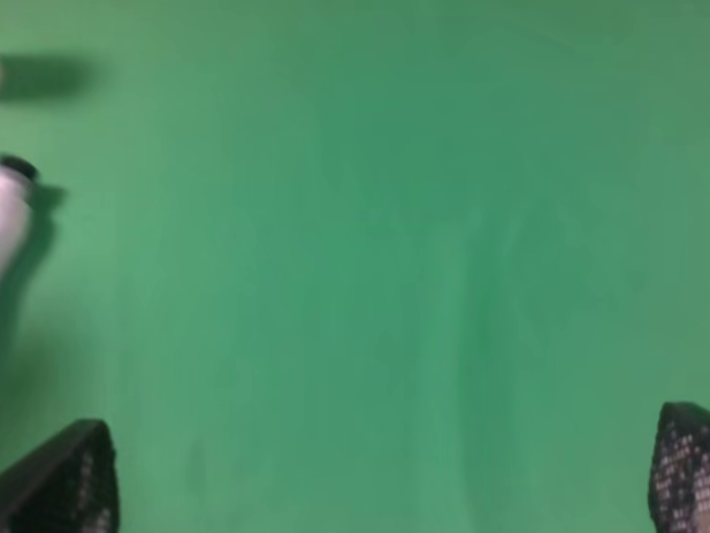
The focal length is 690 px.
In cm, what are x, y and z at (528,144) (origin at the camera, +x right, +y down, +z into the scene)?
(11.6, -8.1, 46.5)

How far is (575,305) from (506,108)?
155 mm

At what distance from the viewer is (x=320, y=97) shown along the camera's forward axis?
50.0 cm

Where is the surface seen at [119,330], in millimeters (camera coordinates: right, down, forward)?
(-140, 38, 415)

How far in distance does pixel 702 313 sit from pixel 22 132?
461 mm

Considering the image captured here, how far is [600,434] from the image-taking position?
0.364m

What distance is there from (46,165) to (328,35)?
0.226 meters

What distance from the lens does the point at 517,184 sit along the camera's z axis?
1.474 ft

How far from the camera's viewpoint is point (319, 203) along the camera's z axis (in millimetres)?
453

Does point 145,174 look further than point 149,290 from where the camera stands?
Yes

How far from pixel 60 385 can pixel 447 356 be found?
221 mm

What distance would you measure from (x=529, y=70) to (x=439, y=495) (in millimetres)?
305

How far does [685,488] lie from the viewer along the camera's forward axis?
9.8cm

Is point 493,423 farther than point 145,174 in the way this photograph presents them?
No

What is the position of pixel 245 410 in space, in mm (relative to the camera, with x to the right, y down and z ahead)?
(-61, 80, 384)

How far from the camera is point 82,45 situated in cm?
54.5

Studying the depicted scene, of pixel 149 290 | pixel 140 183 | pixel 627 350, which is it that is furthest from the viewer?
pixel 140 183

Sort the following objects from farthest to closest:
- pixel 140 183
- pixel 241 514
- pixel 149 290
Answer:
pixel 140 183, pixel 149 290, pixel 241 514

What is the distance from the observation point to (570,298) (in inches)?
15.94

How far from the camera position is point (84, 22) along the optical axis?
558mm

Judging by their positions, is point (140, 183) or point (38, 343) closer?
point (38, 343)

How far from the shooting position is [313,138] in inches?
18.94

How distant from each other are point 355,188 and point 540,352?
0.159 metres
